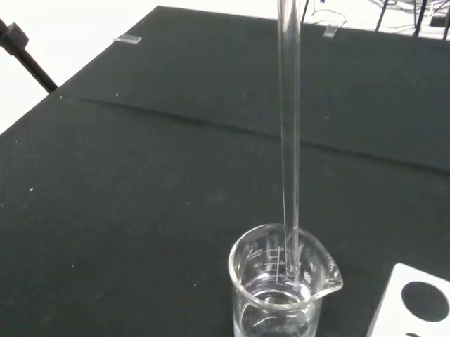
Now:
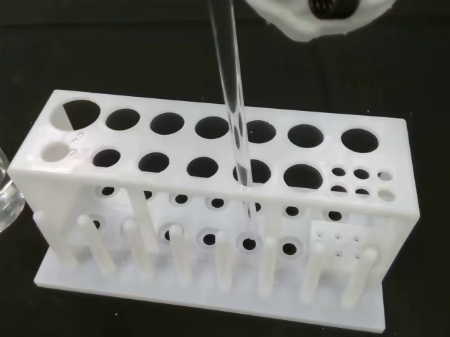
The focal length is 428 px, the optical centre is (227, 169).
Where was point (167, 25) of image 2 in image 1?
[438, 175]
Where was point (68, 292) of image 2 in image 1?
out of view
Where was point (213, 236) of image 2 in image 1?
out of view
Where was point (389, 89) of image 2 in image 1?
out of view
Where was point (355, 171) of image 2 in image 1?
out of view
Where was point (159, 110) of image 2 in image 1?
out of view
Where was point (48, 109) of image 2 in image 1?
[396, 287]
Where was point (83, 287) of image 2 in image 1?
out of view
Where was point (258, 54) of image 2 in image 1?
out of view
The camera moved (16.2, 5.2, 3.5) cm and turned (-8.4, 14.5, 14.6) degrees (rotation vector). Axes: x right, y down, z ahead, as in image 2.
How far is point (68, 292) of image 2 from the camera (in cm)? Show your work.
Same point in image 1: out of view, so can't triangulate
Estimated depth ≈ 29.4 cm
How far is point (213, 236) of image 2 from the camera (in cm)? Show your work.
Same point in image 1: out of view, so can't triangulate
Estimated depth ≈ 31.6 cm
